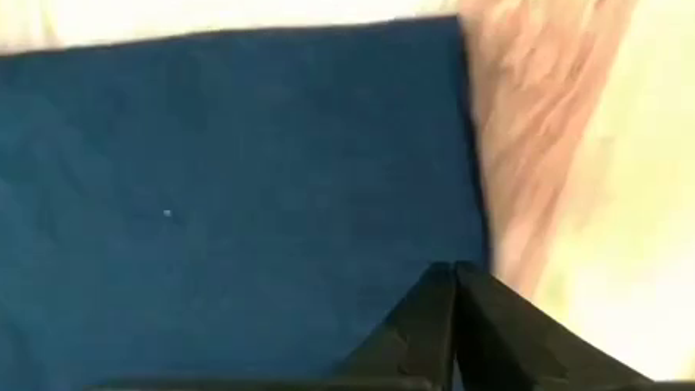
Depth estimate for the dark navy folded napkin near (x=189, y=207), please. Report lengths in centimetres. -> 14.8
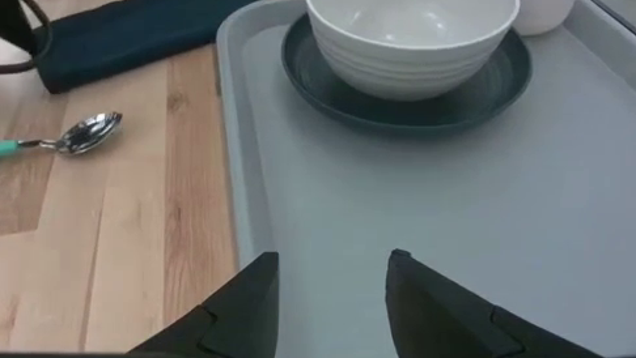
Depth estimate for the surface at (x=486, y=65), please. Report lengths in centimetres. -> 36.7
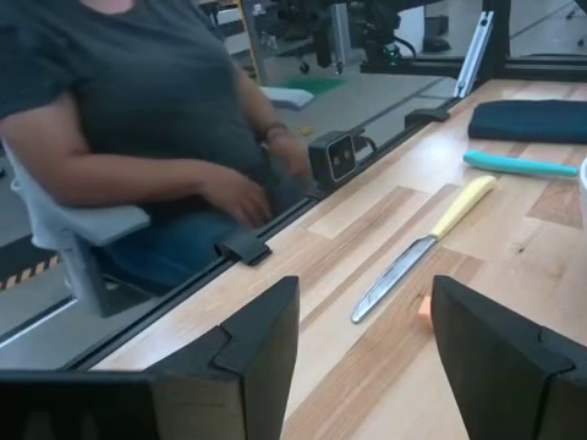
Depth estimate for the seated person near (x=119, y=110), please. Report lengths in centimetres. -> 52.0
